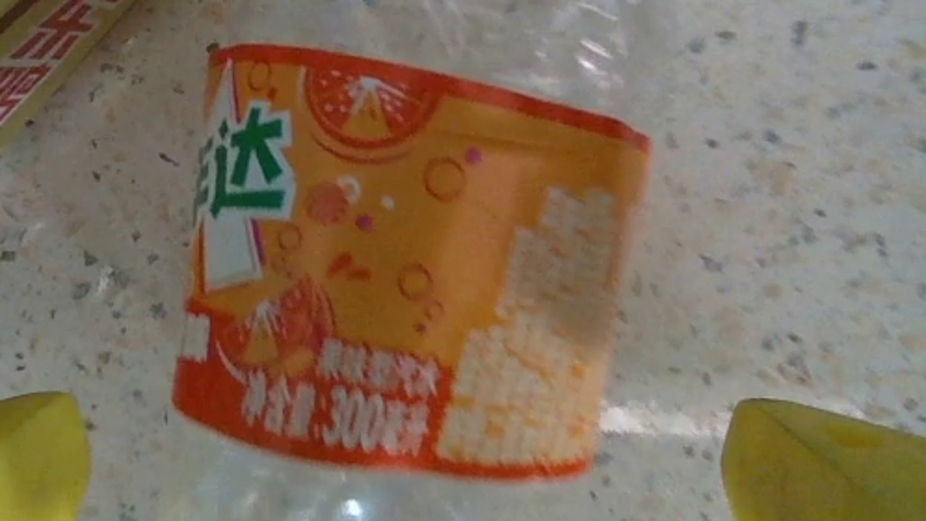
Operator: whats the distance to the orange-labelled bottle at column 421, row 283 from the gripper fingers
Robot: 31 mm
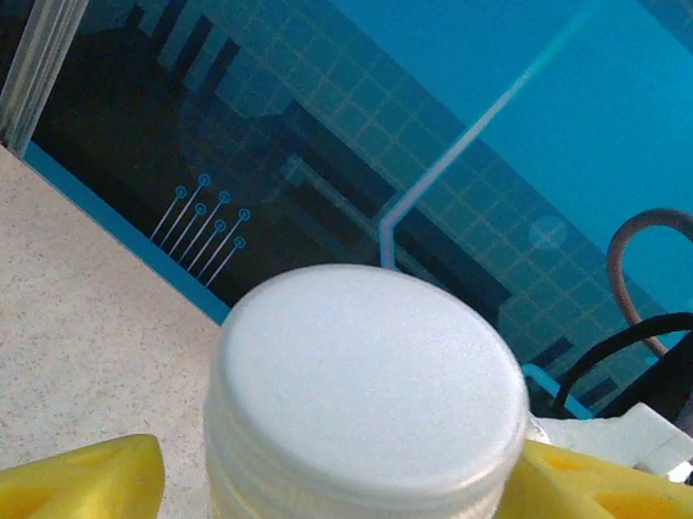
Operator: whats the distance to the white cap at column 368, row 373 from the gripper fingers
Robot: 43 mm
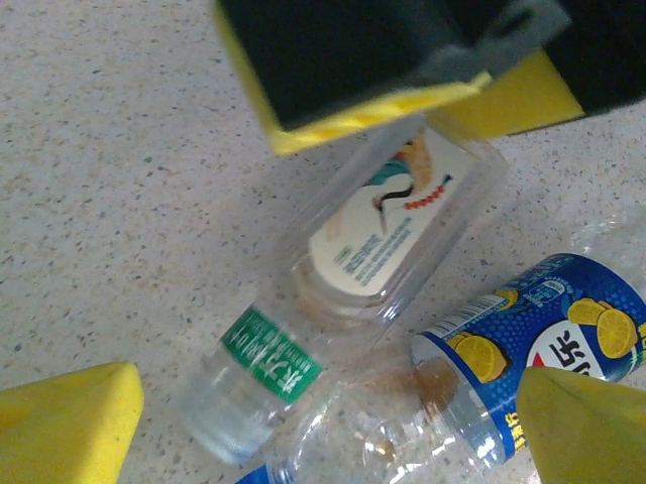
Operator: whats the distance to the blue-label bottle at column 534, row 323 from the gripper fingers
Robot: 96 mm
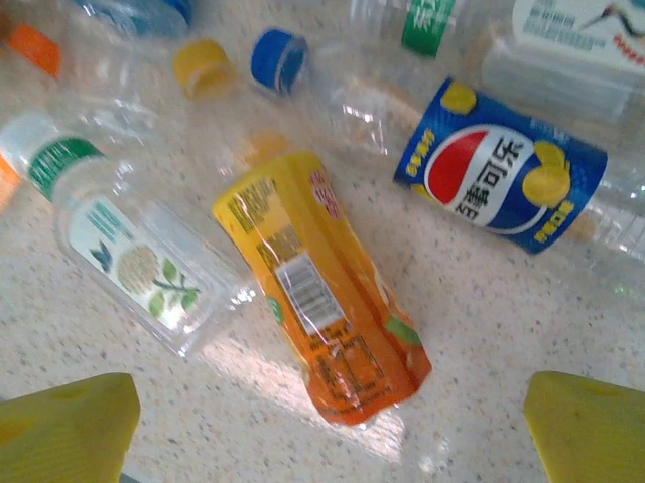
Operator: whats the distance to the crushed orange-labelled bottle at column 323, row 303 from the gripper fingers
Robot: 83 mm
